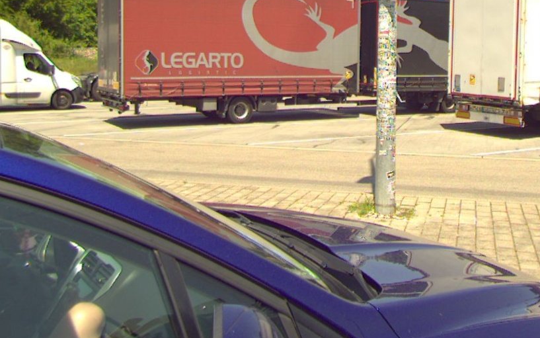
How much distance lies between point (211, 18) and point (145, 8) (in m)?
1.91

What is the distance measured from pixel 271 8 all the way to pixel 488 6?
21.0ft

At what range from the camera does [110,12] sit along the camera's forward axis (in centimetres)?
1710

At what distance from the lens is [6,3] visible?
118 ft

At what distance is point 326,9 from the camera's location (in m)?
20.0

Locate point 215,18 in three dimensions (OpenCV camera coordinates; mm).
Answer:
(-1575, -4136, 18382)

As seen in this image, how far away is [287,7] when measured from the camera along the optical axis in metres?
19.3

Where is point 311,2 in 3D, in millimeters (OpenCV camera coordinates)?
(1287, -4949, 19734)

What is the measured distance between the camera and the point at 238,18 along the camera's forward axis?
734 inches

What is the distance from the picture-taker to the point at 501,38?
15653 mm

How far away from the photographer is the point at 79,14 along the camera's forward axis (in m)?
40.0

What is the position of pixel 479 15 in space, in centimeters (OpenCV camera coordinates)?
(541, -378, 1622)

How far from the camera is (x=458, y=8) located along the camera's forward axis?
1689 centimetres

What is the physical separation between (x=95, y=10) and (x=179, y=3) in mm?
2986

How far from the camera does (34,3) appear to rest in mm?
36662

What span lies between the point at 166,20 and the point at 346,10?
6049 mm

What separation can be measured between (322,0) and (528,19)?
671 cm
